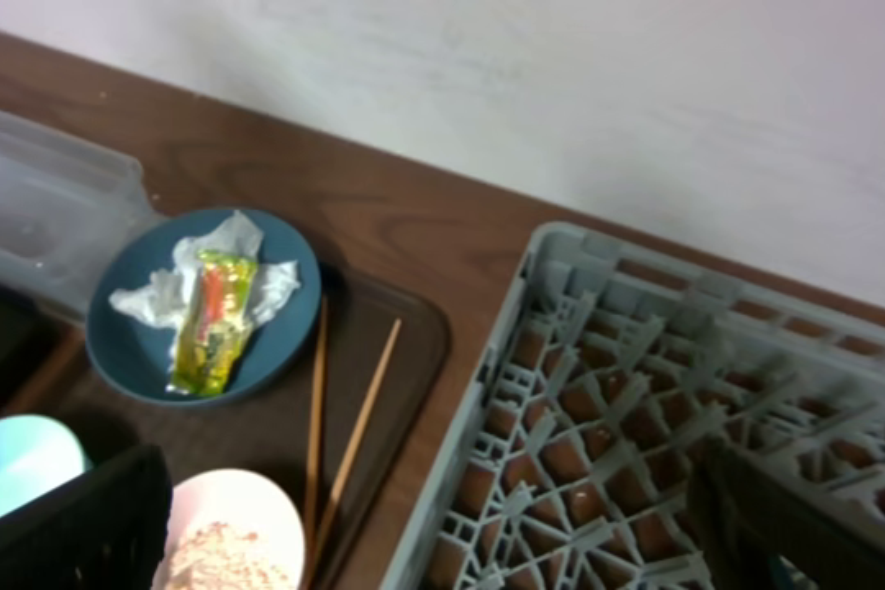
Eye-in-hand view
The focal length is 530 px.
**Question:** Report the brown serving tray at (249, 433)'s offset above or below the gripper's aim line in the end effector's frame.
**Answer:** 8.8in down

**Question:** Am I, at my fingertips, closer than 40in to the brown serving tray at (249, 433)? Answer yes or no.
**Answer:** Yes

